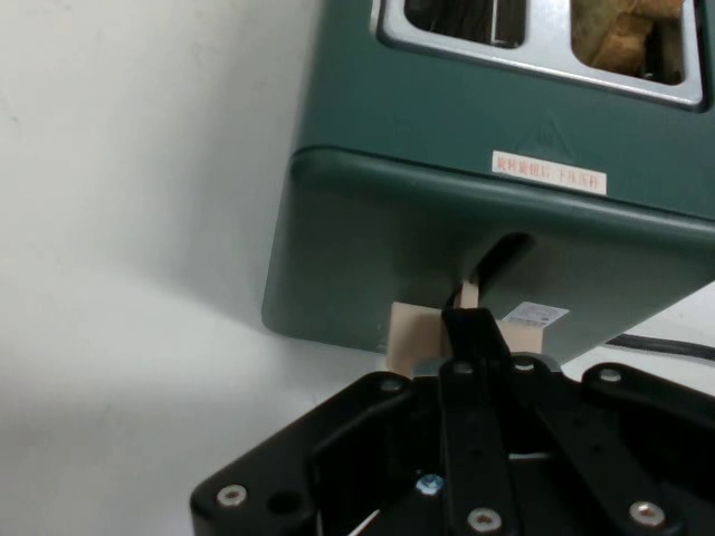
**Question:** Point 65,458 is how far from the camera?
[A] 0.142 meters
[B] 0.273 meters
**Answer:** [B] 0.273 meters

**Question:** distance camera point 215,127
[A] 0.519 meters
[B] 0.342 meters
**Answer:** [B] 0.342 meters

**Question:** Check if point 332,131 is closer to camera than point 655,17.
[A] Yes
[B] No
**Answer:** [A] Yes

**Question:** Which is farther out, point 469,274 or point 142,162?
[A] point 142,162
[B] point 469,274
**Answer:** [A] point 142,162

**Question:** Point 79,206 is how far from the camera?
[A] 0.314 meters
[B] 0.174 meters
**Answer:** [A] 0.314 meters

**Question:** How much is the distance from point 469,274 to point 142,162?
[A] 0.286 meters
[B] 0.190 meters
**Answer:** [B] 0.190 meters

